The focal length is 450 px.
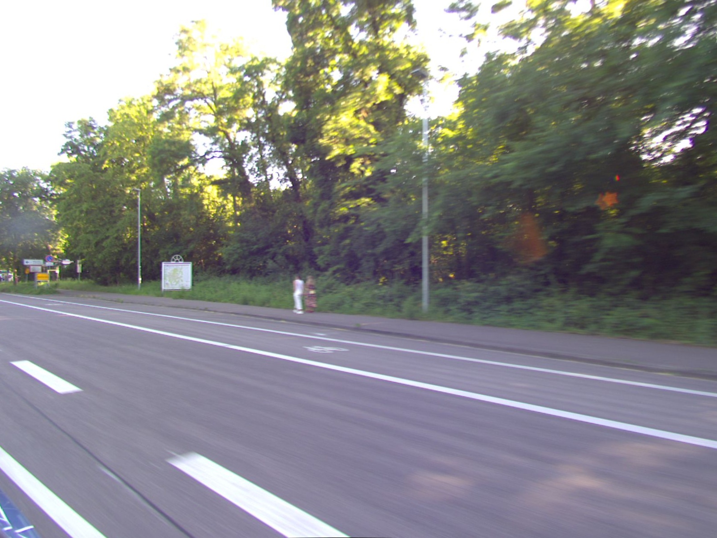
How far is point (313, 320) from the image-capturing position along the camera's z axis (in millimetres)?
15877

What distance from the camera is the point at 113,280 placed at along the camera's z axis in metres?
44.9

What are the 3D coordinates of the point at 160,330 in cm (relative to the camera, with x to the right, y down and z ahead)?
(-575, 173, 1276)

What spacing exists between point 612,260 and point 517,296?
282 centimetres

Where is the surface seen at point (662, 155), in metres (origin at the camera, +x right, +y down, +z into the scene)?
(7.99, -2.91, 12.07)

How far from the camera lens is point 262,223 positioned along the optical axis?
3356cm

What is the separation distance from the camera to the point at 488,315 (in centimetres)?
1440

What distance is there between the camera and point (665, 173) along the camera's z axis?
38.4 ft

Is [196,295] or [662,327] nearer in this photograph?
[662,327]

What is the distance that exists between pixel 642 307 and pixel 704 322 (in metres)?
1.53

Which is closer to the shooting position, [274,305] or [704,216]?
[704,216]

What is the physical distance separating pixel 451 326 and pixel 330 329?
384 centimetres

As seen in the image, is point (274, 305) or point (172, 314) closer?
point (172, 314)

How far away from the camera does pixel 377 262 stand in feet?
72.2

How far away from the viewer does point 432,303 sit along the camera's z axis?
55.4 ft

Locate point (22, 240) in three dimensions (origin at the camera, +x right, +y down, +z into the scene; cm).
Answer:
(-3203, -260, 4144)

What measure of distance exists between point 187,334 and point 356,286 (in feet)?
43.8

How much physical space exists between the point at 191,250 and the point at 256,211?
7363 millimetres

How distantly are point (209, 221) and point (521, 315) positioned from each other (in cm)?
3249

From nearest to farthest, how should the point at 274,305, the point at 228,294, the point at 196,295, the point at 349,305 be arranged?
1. the point at 349,305
2. the point at 274,305
3. the point at 228,294
4. the point at 196,295

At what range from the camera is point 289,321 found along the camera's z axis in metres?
16.3

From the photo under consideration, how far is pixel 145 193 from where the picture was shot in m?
42.5

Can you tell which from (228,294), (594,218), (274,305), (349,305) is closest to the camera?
(594,218)
